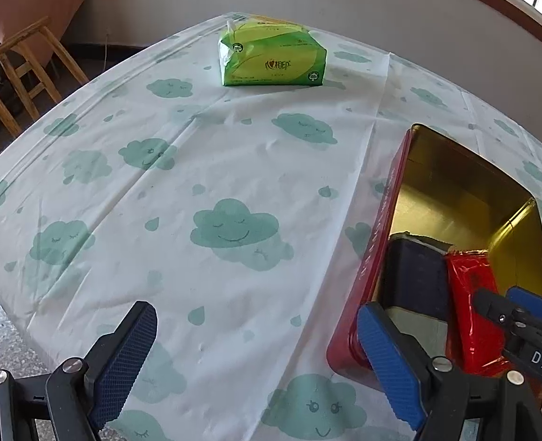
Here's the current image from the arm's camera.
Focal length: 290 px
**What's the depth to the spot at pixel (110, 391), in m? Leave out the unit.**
0.065

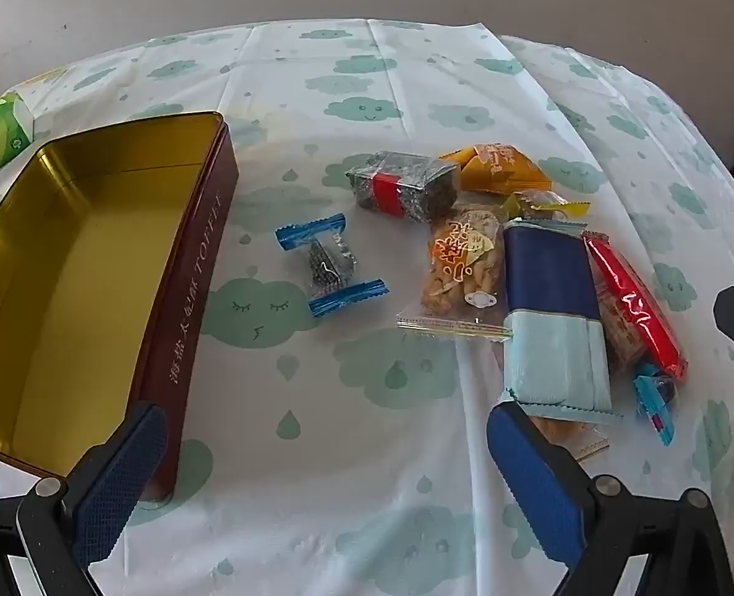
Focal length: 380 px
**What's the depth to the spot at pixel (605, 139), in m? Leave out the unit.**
0.333

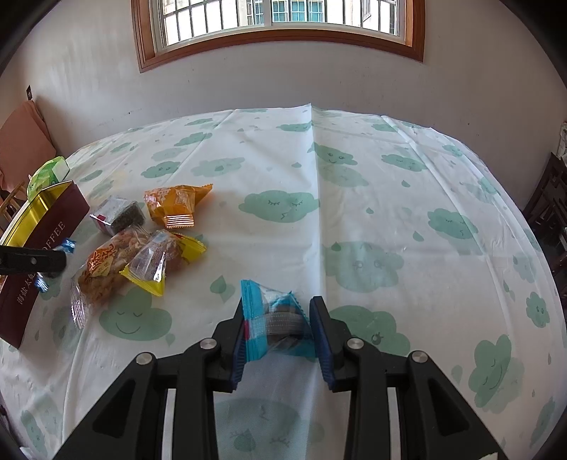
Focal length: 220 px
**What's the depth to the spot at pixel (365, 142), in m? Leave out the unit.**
0.290

